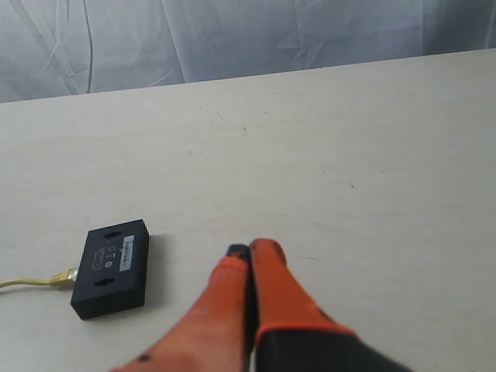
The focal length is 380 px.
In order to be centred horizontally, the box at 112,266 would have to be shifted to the right.
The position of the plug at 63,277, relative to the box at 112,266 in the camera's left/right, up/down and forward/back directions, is 50 mm left, 13 mm down and 15 mm forward.
